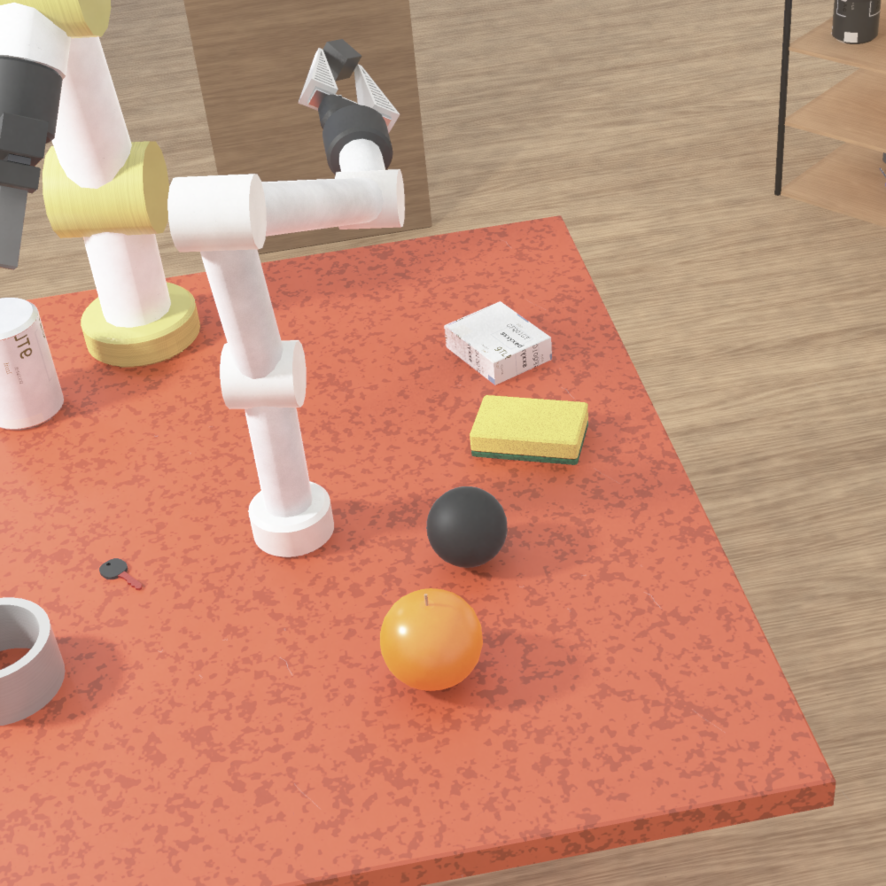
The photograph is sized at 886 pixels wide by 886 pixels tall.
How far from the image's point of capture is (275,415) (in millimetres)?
1190

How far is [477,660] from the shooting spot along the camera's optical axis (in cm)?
111.7

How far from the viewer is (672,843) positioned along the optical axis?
5.699ft

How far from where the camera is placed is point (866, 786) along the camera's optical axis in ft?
5.83

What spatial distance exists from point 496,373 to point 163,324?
34.9cm

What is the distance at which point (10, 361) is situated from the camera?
4.583ft

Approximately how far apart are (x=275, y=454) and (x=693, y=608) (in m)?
0.36

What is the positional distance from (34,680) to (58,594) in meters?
0.13

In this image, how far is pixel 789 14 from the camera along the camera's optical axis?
2707 millimetres

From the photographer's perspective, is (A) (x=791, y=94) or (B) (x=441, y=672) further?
(A) (x=791, y=94)

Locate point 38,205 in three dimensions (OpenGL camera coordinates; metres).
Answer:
(-0.860, 0.506, -3.172)

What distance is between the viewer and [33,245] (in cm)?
303.0

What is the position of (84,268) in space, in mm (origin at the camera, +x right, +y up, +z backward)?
(-706, 345, -2939)

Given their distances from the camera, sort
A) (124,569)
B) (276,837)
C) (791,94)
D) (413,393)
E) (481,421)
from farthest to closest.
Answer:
(791,94), (413,393), (481,421), (124,569), (276,837)

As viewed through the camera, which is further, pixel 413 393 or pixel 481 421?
pixel 413 393

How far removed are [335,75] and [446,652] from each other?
714mm

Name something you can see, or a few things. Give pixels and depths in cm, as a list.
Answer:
- key (117, 571): 126.4 cm
- box (498, 343): 144.8 cm

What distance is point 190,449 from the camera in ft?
4.59
